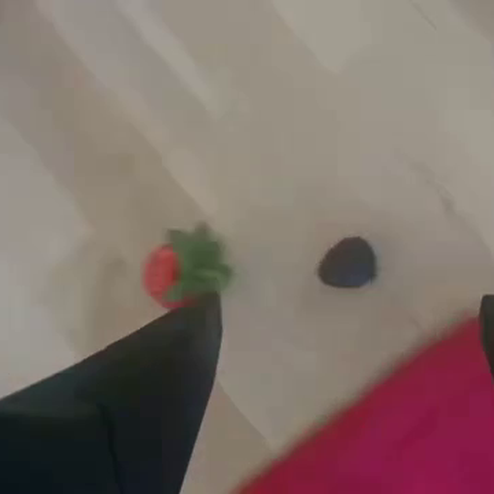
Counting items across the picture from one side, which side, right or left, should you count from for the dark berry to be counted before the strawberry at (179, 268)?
Right.
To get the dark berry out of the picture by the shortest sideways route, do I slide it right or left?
Right.
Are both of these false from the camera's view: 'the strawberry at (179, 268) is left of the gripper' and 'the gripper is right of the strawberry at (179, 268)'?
No.
